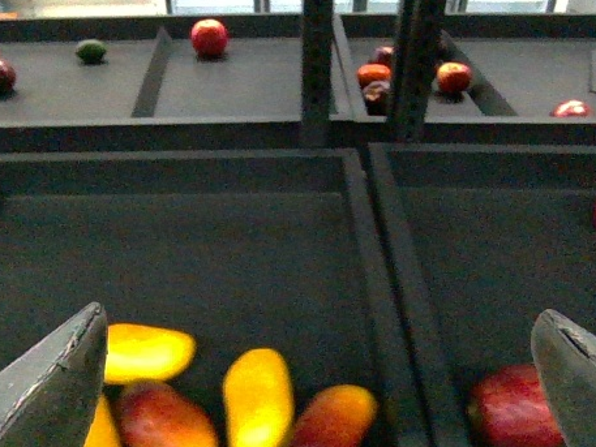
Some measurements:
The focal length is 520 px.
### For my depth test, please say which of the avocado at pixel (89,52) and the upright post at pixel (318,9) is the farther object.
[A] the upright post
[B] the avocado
[B] the avocado

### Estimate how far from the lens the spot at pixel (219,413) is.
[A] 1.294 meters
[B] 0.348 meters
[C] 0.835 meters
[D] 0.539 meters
[D] 0.539 meters

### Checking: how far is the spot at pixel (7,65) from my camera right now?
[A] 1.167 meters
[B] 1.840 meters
[A] 1.167 meters

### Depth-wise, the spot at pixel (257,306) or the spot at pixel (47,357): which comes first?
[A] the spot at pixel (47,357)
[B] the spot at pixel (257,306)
[A] the spot at pixel (47,357)

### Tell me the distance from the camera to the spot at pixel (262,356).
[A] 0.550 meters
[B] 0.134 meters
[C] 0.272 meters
[A] 0.550 meters

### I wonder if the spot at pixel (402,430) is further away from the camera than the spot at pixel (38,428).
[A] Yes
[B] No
[A] Yes

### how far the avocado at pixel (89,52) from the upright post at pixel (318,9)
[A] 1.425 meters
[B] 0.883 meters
[B] 0.883 meters

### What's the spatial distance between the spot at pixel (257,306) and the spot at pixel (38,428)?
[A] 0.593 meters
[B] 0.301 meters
[A] 0.593 meters

